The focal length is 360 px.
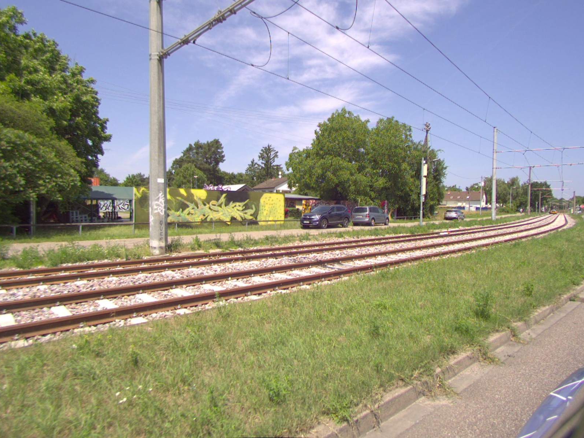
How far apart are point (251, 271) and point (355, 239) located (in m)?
10.2

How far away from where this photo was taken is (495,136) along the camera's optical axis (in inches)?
1599

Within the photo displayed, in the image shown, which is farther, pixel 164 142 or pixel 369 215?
pixel 369 215

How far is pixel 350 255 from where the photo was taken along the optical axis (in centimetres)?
1147

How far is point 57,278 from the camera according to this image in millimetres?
6970

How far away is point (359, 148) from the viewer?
4617cm

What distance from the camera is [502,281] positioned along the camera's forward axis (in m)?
6.75

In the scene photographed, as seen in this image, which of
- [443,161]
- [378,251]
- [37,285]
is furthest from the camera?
[443,161]

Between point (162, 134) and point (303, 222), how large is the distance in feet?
52.4

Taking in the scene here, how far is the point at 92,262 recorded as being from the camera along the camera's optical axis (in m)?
9.35

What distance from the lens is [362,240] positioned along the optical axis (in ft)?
56.0

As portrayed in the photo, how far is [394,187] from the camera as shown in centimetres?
4431

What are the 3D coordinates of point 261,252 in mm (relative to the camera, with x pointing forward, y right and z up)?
(12536, -1051, -1128)

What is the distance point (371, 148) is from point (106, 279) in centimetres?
4117

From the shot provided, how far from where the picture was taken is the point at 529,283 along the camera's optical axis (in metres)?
6.47

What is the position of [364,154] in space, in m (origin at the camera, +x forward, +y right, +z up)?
(47.58, 9.33, 8.08)

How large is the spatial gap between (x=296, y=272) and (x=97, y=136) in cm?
2718

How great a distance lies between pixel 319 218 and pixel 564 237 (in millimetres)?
13271

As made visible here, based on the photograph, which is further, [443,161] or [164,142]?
[443,161]

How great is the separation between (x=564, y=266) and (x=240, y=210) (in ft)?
84.3

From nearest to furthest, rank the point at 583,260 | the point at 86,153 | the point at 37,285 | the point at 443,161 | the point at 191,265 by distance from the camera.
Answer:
1. the point at 37,285
2. the point at 191,265
3. the point at 583,260
4. the point at 86,153
5. the point at 443,161

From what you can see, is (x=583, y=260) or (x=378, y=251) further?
(x=378, y=251)

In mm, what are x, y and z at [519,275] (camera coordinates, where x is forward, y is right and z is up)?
(7431, 4464, -1070)
